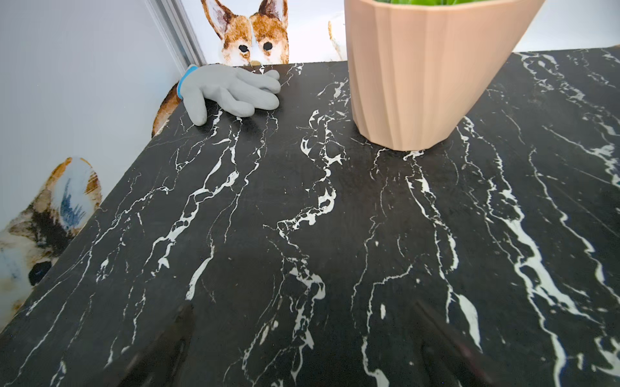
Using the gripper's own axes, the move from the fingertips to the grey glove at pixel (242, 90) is 3.2 inches to the left, 2.6 inches up and 10.0 inches forward.
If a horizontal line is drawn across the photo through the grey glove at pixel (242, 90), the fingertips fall below it.
